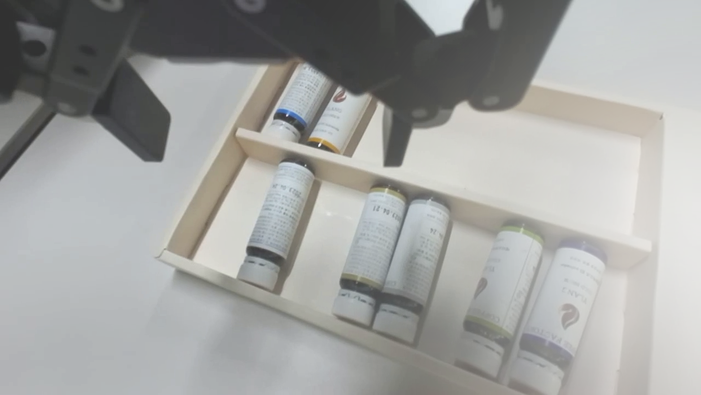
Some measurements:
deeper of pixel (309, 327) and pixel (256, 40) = pixel (309, 327)
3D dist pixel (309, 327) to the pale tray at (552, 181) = 6.7 inches
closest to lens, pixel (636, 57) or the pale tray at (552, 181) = the pale tray at (552, 181)
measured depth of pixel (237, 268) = 9.6 inches
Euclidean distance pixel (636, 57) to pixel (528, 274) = 7.5 inches
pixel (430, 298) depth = 8.9 inches
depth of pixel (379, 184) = 9.4 inches
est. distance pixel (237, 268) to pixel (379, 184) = 3.9 inches
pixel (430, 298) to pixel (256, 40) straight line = 7.0 inches
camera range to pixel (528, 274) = 8.1 inches
